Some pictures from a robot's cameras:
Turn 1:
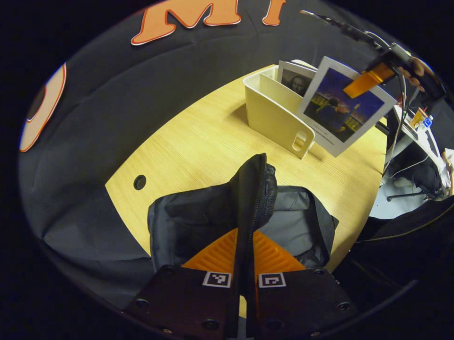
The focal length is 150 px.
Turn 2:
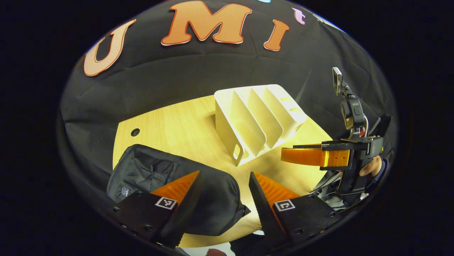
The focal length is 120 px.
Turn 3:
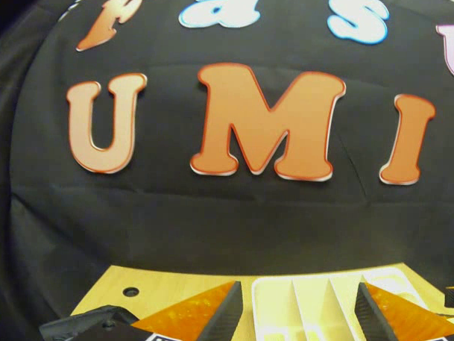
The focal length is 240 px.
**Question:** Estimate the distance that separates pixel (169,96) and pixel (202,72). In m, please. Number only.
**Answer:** 0.111

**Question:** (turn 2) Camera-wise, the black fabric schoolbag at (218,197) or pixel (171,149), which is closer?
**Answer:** black fabric schoolbag at (218,197)

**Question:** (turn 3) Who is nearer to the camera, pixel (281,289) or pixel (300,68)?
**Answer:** pixel (281,289)

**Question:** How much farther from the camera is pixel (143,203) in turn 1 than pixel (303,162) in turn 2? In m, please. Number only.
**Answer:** 0.206

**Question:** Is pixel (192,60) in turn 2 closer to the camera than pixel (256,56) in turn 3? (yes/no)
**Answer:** Yes.

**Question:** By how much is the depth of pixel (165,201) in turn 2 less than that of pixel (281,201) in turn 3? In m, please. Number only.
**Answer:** 0.585

